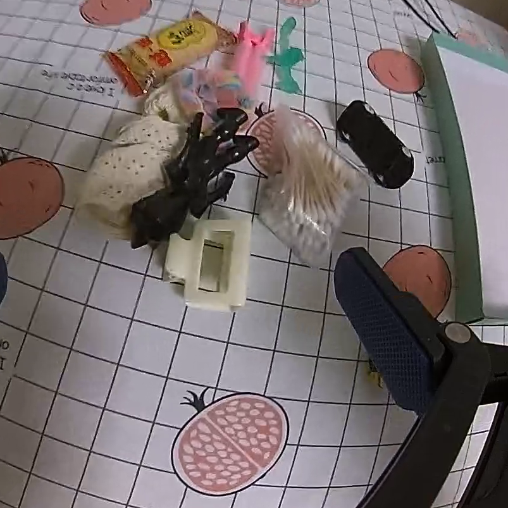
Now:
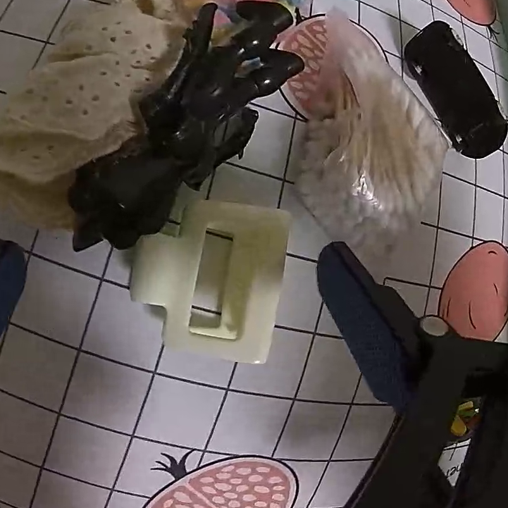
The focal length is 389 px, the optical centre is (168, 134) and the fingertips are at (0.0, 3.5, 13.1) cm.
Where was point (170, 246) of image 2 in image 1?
[185, 244]
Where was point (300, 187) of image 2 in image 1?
[262, 215]
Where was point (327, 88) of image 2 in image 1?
[279, 156]
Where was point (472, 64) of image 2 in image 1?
[385, 126]
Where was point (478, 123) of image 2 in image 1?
[390, 164]
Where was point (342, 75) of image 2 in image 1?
[284, 146]
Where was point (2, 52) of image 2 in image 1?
[73, 144]
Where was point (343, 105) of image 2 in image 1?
[287, 165]
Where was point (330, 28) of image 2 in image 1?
[278, 118]
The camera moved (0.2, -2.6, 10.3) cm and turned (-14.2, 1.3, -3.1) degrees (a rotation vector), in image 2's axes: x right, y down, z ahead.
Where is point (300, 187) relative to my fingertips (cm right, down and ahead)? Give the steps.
In image 1: (262, 215)
Lens distortion: small
Without the rotation = (262, 215) rotated by (14.2, -1.3, 3.1) degrees = (249, 122)
Disparity in y = 122 − 187 = -65 px
Pixels from centre = 122 − 134 = -12 px
Depth = (focal length × move down − pixels from centre × move ahead) ÷ disparity = (389 × (-2.6) − (-12) × 10.3) ÷ (-65) = (-1011.4 − (-123.6)) ÷ (-65) = -887.8 ÷ (-65) = 13.7 cm
Right of the camera ≈ 4.9 cm
Down from the camera ≈ 1.9 cm
Offset = (right, down, depth) − fingertips = (4.9, 1.9, 13.7) − (0.0, 3.5, 13.1) = (4.9, -1.6, 0.6) cm
Is that point where the fingertips would close? maybe
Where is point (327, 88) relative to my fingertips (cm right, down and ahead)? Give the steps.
In image 1: (279, 156)
Lens distortion: too large to triangulate
Depth by eye ≈ 15.9 cm
Right of the camera ≈ 7.0 cm
Down from the camera ≈ -2.0 cm
Offset = (right, down, depth) − fingertips = (7.0, -2.0, 15.9) − (0.0, 3.5, 13.1) = (7.0, -5.5, 2.8) cm
Is that point where the fingertips would close? no
